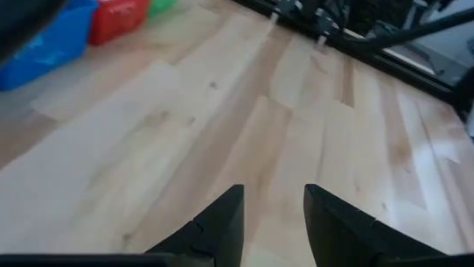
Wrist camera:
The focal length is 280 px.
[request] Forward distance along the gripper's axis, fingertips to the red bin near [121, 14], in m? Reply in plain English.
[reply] Counting only the direction the gripper points, the red bin near [121, 14] is ahead of the jaw tips by 0.252 m.
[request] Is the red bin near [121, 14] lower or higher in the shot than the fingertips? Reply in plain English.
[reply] The red bin near [121, 14] is higher in the shot.
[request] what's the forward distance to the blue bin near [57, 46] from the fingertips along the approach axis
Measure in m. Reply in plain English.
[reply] Along where the gripper points, the separation between its tips and the blue bin near [57, 46] is 0.170 m.
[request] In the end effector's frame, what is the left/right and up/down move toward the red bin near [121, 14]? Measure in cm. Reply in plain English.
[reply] To center the red bin near [121, 14] on the tool axis, the gripper moves 15.6 cm left and 9.1 cm up.
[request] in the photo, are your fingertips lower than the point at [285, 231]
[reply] Nope.
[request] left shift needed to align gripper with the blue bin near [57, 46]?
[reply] Yep
